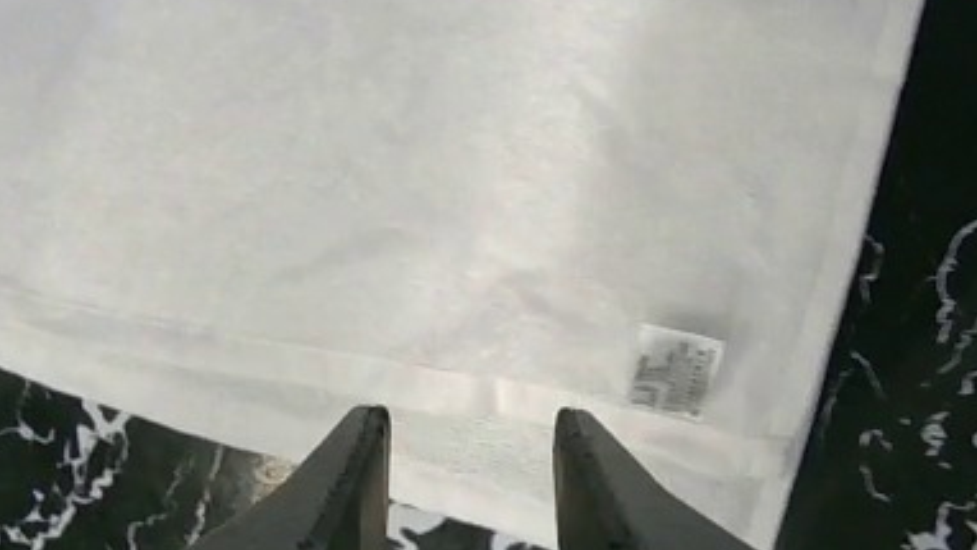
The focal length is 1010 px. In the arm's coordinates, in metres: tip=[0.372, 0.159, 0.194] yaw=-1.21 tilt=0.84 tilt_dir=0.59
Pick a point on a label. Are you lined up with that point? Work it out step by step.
Label: pixel (679, 369)
Spot straight below the gripper: (619, 324)
Error right in the image ≈ 0.018 m
Error up in the image ≈ -0.013 m
Image right, in the arm's axes = (cos(yaw), sin(yaw)) = (cos(-1.21), sin(-1.21)) = (0.353, -0.936)
Image up, in the arm's axes = (-sin(yaw), cos(yaw)) = (0.936, 0.353)
Move = error right × image right + error up × image up = 0.018 × (0.353, -0.936) + (-0.013) × (0.936, 0.353) = (-0.006, -0.021) m
New position = tip + move = (0.372, 0.159) + (-0.006, -0.021) = (0.366, 0.138) m
Length of the move = √((-0.006)² + (-0.021)²) = 0.022 m
Lined up (within 0.02 m)? 0.022 ≥ 0.02, so no
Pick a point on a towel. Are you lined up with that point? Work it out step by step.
Towel: pixel (395, 60)
Spot straight below the gripper: (619, 324)
Error right in the image ≈ -0.074 m
Error up in the image ≈ 0.089 m
Image right, in the arm's axes = (cos(yaw), sin(yaw)) = (cos(-1.21), sin(-1.21)) = (0.353, -0.936)
Image up, in the arm's axes = (-sin(yaw), cos(yaw)) = (0.936, 0.353)
Move = error right × image right + error up × image up = -0.074 × (0.353, -0.936) + 0.089 × (0.936, 0.353) = (0.057, 0.101) m
New position = tip + move = (0.372, 0.159) + (0.057, 0.101) = (0.429, 0.260) m
Length of the move = √(0.057² + 0.101²) = 0.116 m
Lined up (within 0.02 m)? 0.116 ≥ 0.02, so no
